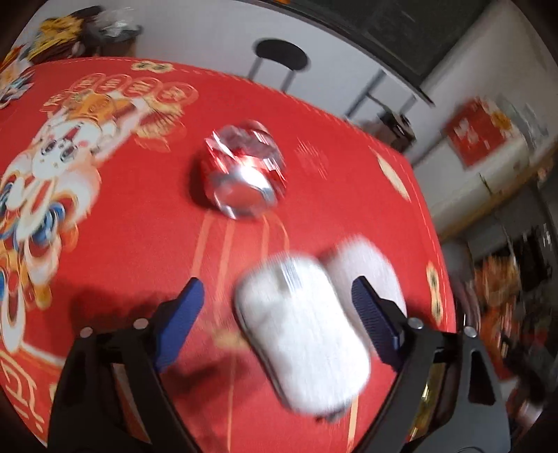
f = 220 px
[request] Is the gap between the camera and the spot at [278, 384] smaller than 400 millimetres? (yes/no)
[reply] yes
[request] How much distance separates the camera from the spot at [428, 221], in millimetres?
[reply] 414 millimetres
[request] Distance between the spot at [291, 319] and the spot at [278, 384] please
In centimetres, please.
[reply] 6.4 centimetres
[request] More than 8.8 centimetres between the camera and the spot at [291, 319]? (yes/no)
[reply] yes
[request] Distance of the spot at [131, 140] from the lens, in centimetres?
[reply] 20.9 centimetres
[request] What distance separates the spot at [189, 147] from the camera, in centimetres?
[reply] 24.1 centimetres
